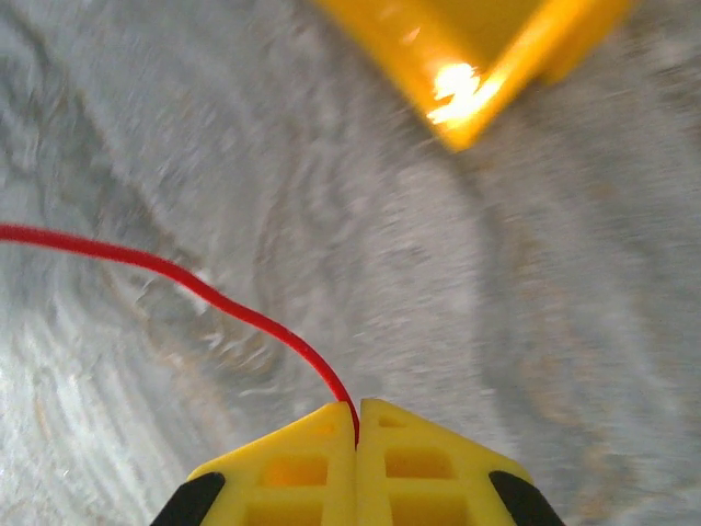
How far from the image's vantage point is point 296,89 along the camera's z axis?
210 mm

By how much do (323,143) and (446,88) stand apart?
69 millimetres

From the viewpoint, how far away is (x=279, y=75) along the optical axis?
0.212 meters

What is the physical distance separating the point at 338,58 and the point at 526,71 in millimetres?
103

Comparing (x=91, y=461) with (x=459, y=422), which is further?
(x=91, y=461)

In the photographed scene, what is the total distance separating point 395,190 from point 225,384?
0.405ft

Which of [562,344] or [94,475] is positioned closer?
[562,344]

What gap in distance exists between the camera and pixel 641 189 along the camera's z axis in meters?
0.176

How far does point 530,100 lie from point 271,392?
0.177 metres

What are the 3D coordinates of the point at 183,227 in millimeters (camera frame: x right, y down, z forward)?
(-86, -18, 217)

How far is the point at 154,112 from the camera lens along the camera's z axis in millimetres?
225

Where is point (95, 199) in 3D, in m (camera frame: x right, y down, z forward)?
(-0.138, -0.034, 0.229)

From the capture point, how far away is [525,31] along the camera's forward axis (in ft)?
0.420

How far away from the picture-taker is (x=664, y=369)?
17.0cm

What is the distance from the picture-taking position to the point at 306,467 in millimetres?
72

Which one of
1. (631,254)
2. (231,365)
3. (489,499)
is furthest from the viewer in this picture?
(231,365)

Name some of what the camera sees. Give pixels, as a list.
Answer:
- red cable [220, 302]

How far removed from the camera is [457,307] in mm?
187
